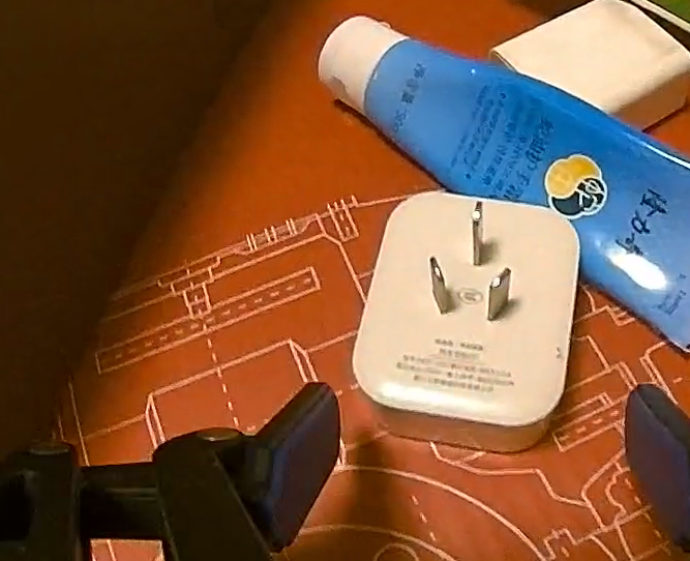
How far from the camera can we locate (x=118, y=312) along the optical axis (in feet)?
0.73

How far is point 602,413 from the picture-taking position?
18.6 cm

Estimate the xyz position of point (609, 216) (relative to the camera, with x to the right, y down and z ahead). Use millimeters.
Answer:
(69, -16, 195)

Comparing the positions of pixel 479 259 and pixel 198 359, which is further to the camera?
pixel 198 359

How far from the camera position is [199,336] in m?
0.21

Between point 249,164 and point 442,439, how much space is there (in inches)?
4.25

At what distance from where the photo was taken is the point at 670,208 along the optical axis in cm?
18.5

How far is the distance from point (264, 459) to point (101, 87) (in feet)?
0.41

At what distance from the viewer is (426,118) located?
0.22 meters

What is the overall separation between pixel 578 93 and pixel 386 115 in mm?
56

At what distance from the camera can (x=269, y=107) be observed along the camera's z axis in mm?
252

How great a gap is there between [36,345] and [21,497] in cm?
11.1

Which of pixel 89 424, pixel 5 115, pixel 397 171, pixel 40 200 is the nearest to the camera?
pixel 5 115

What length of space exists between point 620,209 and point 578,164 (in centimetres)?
1.7

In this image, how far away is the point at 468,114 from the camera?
210mm

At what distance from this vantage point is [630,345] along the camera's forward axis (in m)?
0.19

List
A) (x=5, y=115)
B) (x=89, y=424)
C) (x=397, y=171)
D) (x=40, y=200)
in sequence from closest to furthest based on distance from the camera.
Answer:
(x=5, y=115) → (x=40, y=200) → (x=89, y=424) → (x=397, y=171)

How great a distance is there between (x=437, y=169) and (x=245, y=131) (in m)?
0.07

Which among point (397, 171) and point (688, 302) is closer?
point (688, 302)

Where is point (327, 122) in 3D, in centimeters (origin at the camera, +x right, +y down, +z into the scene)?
(-0.6, -5.0, 24.5)

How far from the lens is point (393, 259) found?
0.18 metres

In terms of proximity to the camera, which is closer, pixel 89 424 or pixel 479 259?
pixel 479 259

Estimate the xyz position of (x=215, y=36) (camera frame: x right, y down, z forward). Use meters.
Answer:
(-0.045, -0.079, 0.244)
